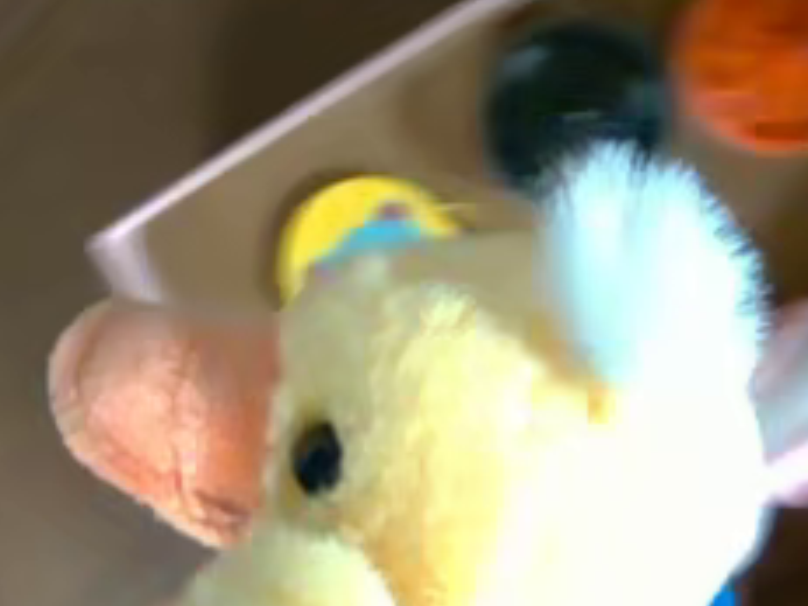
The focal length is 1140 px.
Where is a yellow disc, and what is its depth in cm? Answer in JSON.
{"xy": [358, 204], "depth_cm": 32.3}
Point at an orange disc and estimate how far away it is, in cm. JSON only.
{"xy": [785, 40], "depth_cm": 28.7}
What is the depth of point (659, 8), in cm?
31.0
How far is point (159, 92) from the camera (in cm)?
33.5
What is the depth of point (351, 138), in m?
0.326
